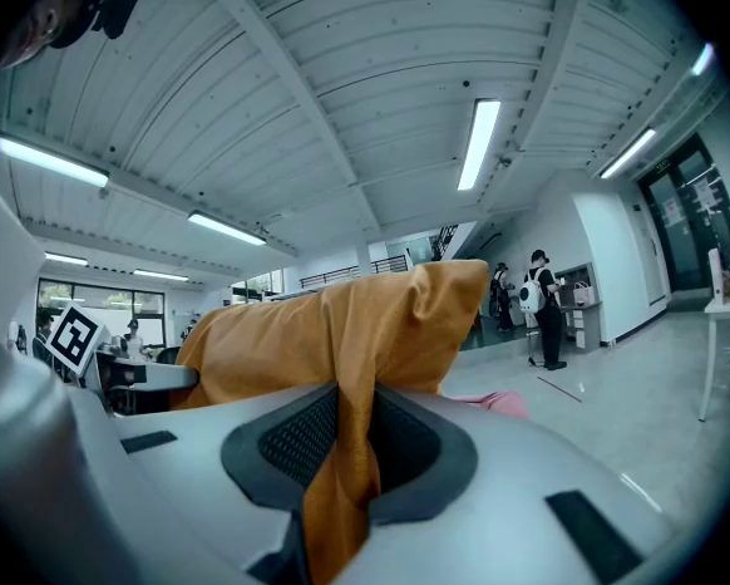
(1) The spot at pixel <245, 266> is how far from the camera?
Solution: 416.6 centimeters
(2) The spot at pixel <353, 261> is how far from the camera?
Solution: 490.4 centimeters
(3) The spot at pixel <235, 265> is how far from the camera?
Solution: 396.6 centimeters
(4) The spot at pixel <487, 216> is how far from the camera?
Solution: 316.5 centimeters
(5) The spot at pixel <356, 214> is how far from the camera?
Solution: 297.9 centimeters
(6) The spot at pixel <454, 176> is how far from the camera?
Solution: 229.4 centimeters
